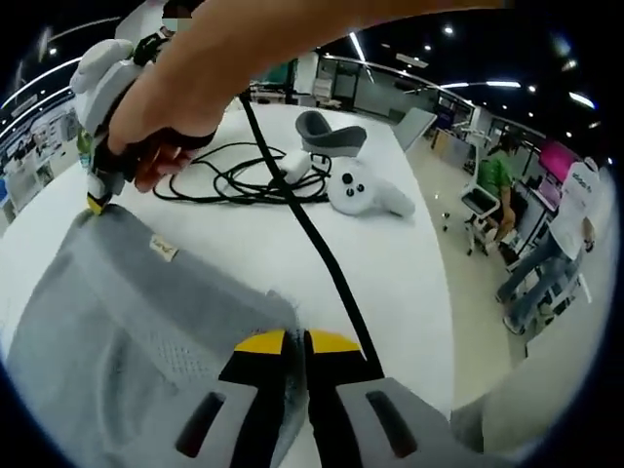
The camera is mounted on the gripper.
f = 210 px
> Which is farther away in this picture, pixel (354, 336) or pixel (326, 205)? Reply in plain English.
The farther one is pixel (326, 205).
> how far apart pixel (326, 205) and pixel (354, 336)
Reply in plain English.
My estimate is 7.3 inches.
> So how far away from us is pixel (435, 108) in this picture? Reply in plain English.
Estimated at 180.6 inches.
> which of pixel (394, 368) and pixel (321, 162) does the camera see from farther away
Reply in plain English.
It's pixel (321, 162).
> Is pixel (467, 154) nearer to the point the photo was taken from than pixel (362, 301)? True or false?
False
